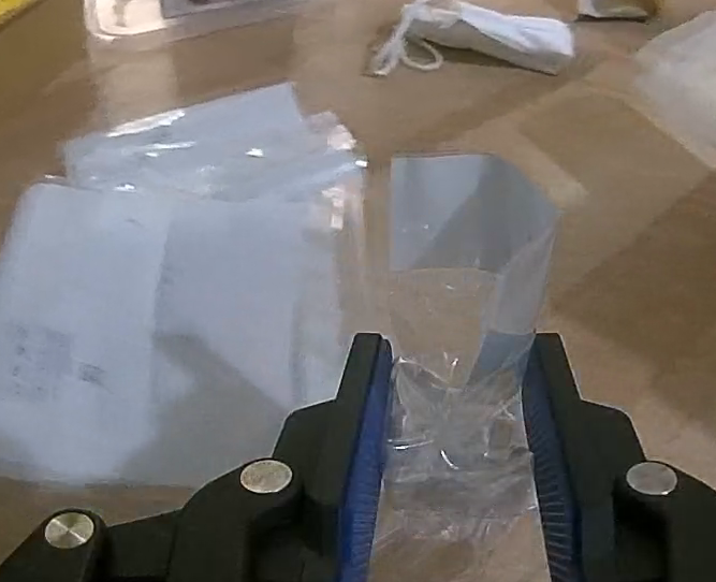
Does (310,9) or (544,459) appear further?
(310,9)

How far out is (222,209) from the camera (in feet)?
0.779

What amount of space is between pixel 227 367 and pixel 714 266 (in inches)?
7.13

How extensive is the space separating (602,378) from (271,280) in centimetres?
11.2

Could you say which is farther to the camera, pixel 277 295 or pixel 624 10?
pixel 624 10

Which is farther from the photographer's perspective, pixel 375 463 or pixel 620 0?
pixel 620 0

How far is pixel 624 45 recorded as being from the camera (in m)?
0.354

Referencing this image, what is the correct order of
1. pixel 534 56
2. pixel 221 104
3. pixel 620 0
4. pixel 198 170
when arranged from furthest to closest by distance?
pixel 620 0
pixel 534 56
pixel 221 104
pixel 198 170

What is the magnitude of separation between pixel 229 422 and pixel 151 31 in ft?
0.940

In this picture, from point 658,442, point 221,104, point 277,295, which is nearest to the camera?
point 658,442

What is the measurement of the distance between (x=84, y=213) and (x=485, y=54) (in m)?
0.233

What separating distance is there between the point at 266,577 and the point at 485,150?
242mm

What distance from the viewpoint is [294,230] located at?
23.4cm

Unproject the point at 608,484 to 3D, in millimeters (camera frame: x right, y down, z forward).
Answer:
(31, 26, 78)

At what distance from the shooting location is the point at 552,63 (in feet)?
1.078

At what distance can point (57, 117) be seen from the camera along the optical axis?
0.318m

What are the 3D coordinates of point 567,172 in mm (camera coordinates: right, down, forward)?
(90, -50, 272)

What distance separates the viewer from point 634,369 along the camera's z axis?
0.201m

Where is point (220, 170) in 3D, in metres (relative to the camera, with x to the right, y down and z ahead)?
(-0.055, -0.047, 0.258)

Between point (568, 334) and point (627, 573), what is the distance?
153 millimetres

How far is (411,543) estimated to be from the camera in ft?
0.553

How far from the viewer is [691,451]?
0.178 metres

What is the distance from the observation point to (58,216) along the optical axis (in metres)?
0.222
